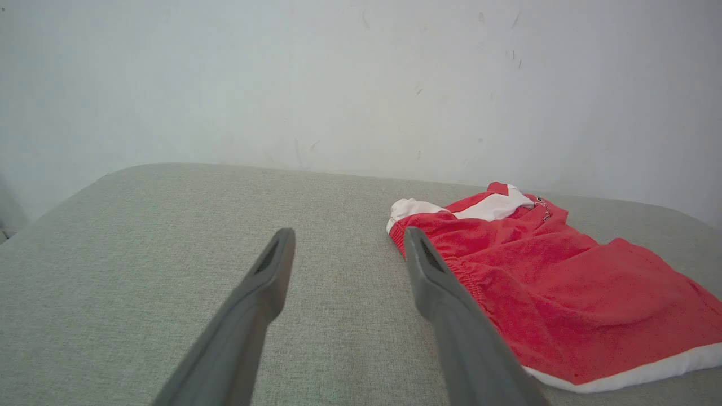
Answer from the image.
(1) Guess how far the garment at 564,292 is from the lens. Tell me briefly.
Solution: The distance between the lens and the garment at 564,292 is 237 mm.
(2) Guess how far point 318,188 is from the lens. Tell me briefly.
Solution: The distance between the lens and point 318,188 is 410 mm.
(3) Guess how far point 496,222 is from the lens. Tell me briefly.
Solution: The distance between the lens and point 496,222 is 313 mm.
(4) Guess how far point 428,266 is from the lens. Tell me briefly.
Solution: The distance between the lens and point 428,266 is 87 mm.
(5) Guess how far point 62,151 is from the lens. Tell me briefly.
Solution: The distance between the lens and point 62,151 is 600 mm.
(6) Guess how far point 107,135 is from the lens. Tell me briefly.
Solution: The distance between the lens and point 107,135 is 582 mm.
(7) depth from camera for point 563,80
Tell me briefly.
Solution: Point 563,80 has a depth from the camera of 521 mm.
